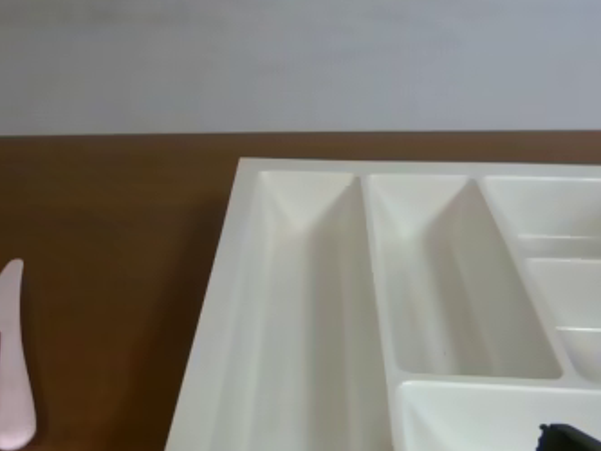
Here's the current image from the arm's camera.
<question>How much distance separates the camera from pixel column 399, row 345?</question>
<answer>35.7 cm</answer>
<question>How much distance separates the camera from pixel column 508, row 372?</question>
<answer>32.3 cm</answer>
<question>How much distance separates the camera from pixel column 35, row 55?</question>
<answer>56.1 cm</answer>
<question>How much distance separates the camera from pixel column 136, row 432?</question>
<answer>29.2 cm</answer>
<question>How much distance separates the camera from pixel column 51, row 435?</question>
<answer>28.9 cm</answer>
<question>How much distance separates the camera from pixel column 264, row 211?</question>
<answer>40.3 cm</answer>
